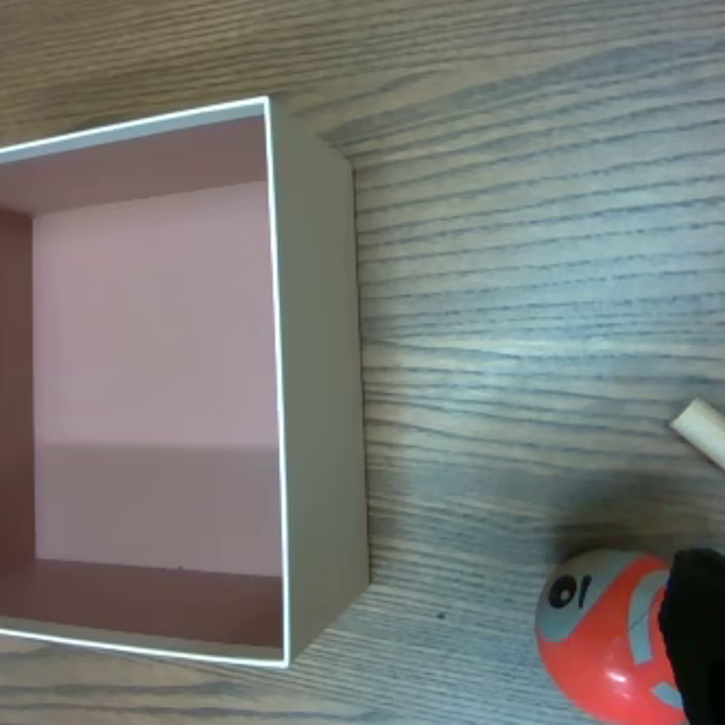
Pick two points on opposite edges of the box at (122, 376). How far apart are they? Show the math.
Actual span ≈ 19.5 cm
Edges: (122, 125), (122, 649)
Apparent span = 649 - 125 = 524 px
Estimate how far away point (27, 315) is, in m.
0.383
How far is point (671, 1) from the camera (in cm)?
28.0
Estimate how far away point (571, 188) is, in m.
0.291
